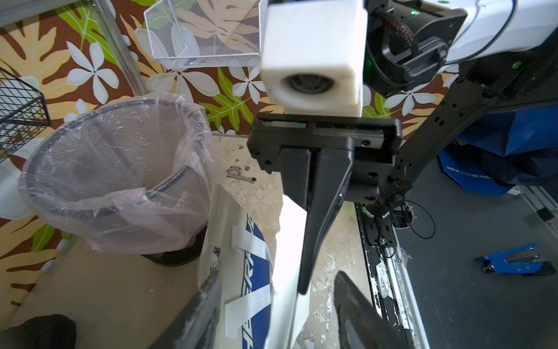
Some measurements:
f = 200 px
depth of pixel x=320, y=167 11.7 centimeters
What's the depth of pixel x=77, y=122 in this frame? 32.8 centimeters
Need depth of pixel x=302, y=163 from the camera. 12.0 centimeters
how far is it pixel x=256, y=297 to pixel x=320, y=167 22.9 centimeters
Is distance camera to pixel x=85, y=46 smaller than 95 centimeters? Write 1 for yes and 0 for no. 1
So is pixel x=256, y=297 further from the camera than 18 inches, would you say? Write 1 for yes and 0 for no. 0
